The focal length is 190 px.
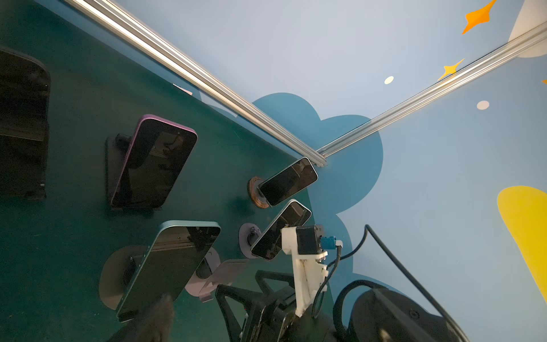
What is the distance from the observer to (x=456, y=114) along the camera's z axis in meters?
0.578

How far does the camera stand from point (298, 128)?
2.235 ft

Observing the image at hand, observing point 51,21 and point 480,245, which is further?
point 480,245

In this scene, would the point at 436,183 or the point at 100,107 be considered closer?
the point at 100,107

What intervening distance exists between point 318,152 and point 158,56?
614 mm

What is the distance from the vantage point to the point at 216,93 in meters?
0.450

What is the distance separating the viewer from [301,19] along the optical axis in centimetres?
38.5

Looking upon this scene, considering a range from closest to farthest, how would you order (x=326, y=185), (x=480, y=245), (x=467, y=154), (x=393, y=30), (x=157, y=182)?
1. (x=157, y=182)
2. (x=393, y=30)
3. (x=480, y=245)
4. (x=467, y=154)
5. (x=326, y=185)

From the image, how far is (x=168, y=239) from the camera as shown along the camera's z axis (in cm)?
18.8

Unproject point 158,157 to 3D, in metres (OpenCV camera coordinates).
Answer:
(-0.145, -0.039, 0.250)

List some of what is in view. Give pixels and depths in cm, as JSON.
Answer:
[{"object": "purple phone", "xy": [154, 161], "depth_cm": 25.1}]

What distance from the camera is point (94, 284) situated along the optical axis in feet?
0.798

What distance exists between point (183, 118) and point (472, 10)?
0.684 metres

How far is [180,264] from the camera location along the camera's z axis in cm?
22.3

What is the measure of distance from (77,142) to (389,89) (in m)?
0.754

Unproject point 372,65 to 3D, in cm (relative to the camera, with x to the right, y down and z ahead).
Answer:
(27.5, -30.6, 50.7)

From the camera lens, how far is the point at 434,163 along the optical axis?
59.3 centimetres

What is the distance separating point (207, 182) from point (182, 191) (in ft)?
0.209
